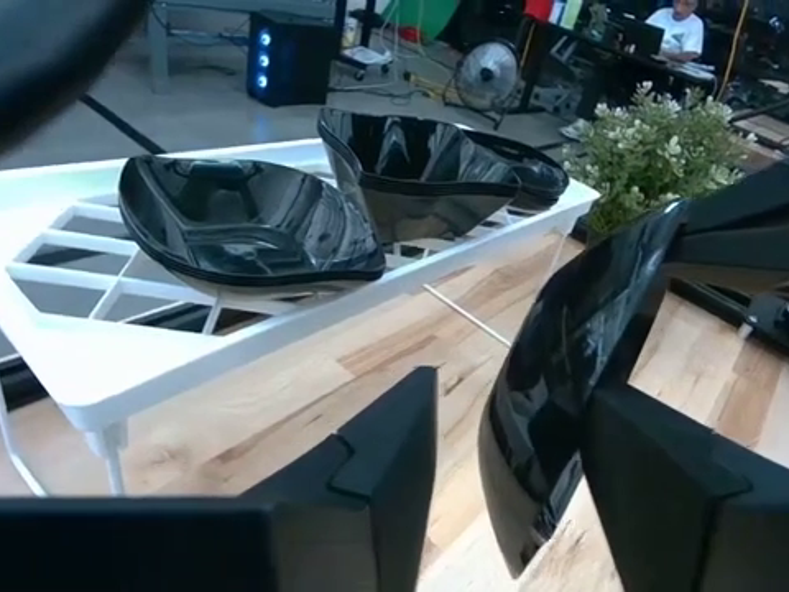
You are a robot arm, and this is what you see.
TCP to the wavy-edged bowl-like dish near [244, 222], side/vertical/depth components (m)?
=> My fingers reach the wavy-edged bowl-like dish near [244, 222] once I move 0.101 meters left, 0.011 meters up and 0.122 meters forward.
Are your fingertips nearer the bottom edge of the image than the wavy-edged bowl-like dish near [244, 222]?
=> Yes.
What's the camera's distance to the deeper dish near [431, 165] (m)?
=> Measured from the camera, the deeper dish near [431, 165] is 0.326 meters away.
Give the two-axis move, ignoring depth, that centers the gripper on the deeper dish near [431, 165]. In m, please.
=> Aiming the tool tip at the deeper dish near [431, 165] without moving forward requires 0.029 meters left and 0.023 meters up.
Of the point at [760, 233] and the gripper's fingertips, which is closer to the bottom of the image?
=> The gripper's fingertips are closer to the bottom edge than the point at [760, 233].
